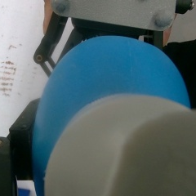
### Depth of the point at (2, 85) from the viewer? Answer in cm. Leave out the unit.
34.8

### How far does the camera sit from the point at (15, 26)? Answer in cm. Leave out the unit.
35.1

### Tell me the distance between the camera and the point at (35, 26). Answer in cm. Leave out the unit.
35.6

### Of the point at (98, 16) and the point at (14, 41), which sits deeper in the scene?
point at (14, 41)

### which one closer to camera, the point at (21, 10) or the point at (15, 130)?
point at (15, 130)

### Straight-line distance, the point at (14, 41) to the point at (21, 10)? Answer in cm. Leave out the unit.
6.4

